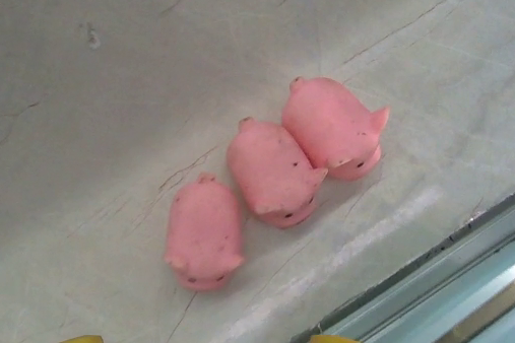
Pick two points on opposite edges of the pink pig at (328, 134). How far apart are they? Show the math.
Real span ≈ 3.3 cm
Edge pixels: (313, 166), (350, 91)
Span in the image = √((350 − 313)² + (166 − 91)²) = 84 px
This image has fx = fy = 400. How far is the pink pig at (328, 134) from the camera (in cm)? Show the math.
Distance from the camera = focal length × real span ÷ span in the image = 400 × 3.3 ÷ 84 = 15.7 cm
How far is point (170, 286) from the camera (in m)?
0.179
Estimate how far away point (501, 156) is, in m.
0.183
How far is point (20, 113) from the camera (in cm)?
17.4
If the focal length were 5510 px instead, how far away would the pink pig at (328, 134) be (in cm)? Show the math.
Distance from the camera = focal length × real span ÷ span in the image = 5510 × 3.3 ÷ 84 = 216.5 cm
